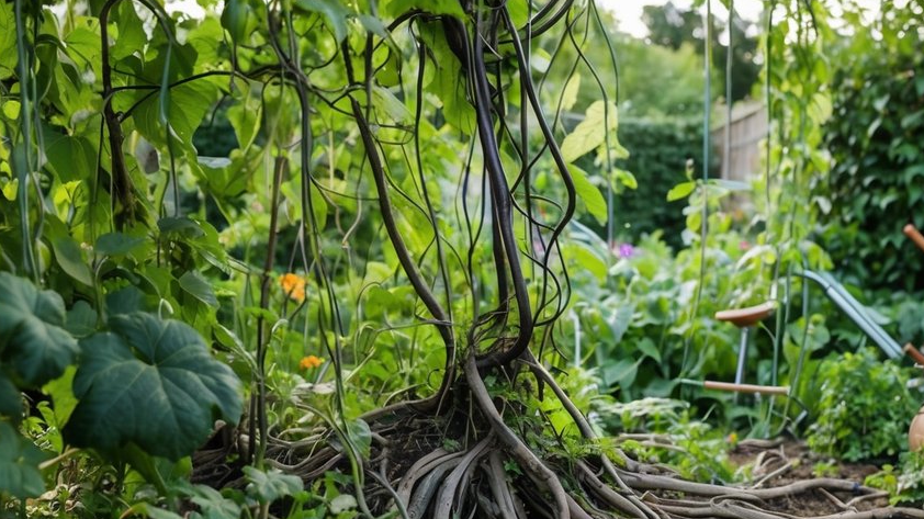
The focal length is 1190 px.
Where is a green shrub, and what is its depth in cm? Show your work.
Pixel: (864, 406)
Edge pixels: (820, 451), (904, 367)
Span in pixels = √((904 − 820)² + (451 − 367)²) = 119 px
Physical span ≈ 29.9 cm
Distance from the camera = focal length × physical span / span in pixels = 1190 × 29.9 / 119 = 299.0 cm
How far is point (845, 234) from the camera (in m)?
3.93
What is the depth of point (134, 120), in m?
1.78
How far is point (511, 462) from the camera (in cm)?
198.2
